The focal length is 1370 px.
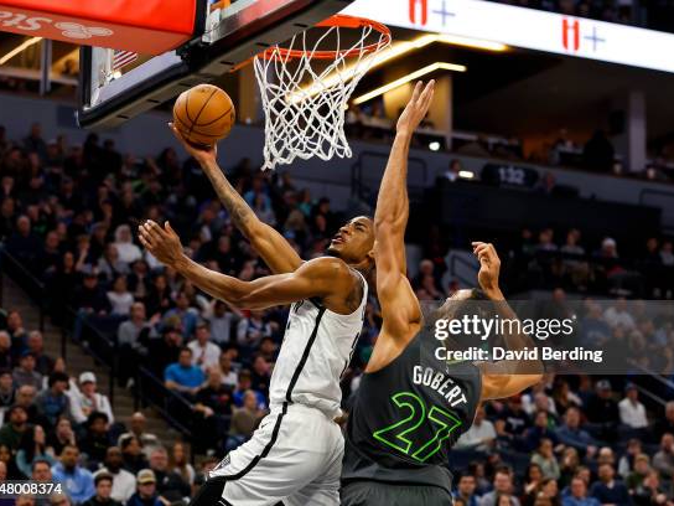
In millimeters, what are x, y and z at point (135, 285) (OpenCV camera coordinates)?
(-2242, 366, 15275)

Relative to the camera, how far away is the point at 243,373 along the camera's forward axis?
13761mm

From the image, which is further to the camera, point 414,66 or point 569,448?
point 414,66

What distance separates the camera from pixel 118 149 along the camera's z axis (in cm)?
1922

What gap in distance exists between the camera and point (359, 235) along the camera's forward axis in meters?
6.08

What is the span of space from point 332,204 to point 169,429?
7.31 meters

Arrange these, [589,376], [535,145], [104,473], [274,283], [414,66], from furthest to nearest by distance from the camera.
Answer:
[535,145] → [414,66] → [589,376] → [104,473] → [274,283]

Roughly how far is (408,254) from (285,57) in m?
12.7

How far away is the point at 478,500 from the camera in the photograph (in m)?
12.8

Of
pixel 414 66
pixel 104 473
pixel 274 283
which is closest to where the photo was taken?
pixel 274 283

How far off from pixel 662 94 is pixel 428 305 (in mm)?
17962

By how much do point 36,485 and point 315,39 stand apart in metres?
4.25

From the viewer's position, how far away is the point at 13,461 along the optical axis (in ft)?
36.0

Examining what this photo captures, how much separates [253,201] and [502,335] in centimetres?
1123

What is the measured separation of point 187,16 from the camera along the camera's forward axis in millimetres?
6117

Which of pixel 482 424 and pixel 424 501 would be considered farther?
pixel 482 424

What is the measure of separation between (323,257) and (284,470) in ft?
3.00

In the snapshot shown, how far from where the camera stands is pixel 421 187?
2124 cm

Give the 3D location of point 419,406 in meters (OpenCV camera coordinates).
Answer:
(0.35, 0.65, 5.85)

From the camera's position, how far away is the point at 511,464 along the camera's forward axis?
47.6 ft

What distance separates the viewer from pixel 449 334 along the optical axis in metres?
6.57

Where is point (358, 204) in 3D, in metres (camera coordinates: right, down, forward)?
(0.32, -0.72, 20.25)

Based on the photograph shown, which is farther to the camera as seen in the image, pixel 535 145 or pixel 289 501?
pixel 535 145
